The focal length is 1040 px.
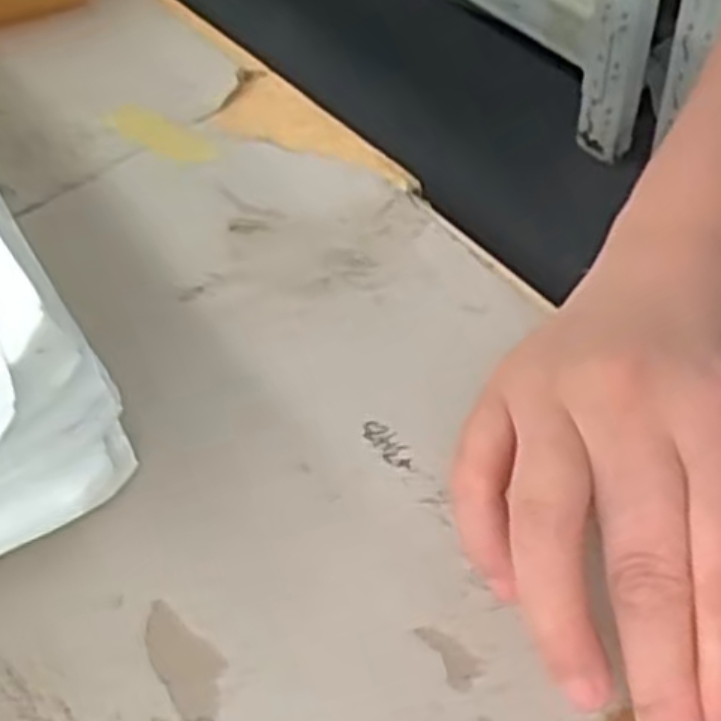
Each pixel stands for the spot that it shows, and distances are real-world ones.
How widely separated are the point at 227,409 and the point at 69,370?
0.068 metres

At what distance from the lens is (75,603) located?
292 mm

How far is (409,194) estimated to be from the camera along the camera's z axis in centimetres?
38.4

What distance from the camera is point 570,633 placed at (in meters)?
0.244

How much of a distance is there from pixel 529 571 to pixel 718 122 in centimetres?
17.3

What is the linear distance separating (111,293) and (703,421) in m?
0.205

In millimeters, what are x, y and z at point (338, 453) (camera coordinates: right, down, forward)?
(-7, 29, 320)

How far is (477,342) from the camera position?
339 millimetres

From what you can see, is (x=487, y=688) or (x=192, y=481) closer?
(x=487, y=688)

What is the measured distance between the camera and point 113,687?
0.909 feet

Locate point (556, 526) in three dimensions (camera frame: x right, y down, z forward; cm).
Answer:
(4.6, 3.9, 24.3)

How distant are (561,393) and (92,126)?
24.7 centimetres

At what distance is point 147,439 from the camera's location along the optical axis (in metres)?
0.323

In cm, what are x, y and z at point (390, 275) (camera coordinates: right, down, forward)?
(1.1, -2.9, 36.3)

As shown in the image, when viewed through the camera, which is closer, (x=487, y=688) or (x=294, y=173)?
(x=487, y=688)

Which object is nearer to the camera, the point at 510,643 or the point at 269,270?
the point at 510,643

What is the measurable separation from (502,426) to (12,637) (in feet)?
0.480

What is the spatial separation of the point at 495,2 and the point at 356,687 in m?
1.502

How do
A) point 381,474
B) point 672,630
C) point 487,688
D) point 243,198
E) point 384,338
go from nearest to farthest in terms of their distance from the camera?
point 672,630
point 487,688
point 381,474
point 384,338
point 243,198

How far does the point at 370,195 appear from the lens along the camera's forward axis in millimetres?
384

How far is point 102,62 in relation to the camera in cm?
44.6

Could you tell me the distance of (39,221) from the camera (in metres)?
0.392

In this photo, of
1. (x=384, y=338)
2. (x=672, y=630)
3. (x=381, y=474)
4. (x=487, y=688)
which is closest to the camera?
(x=672, y=630)
